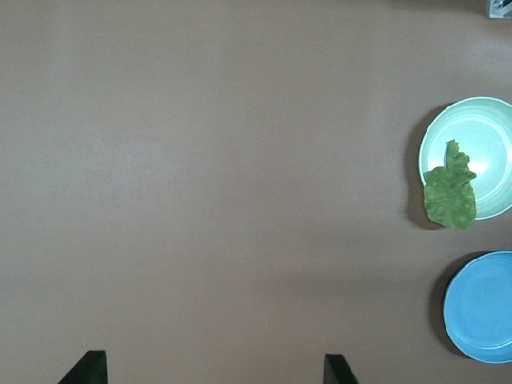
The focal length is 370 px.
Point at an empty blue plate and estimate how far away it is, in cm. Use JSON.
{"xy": [495, 306], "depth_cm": 64.3}
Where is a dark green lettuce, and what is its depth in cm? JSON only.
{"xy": [450, 195], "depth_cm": 60.4}
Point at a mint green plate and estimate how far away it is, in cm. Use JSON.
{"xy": [498, 143], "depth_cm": 61.6}
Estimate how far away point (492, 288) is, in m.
0.640
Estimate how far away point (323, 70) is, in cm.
60.2
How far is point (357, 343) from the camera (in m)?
0.650
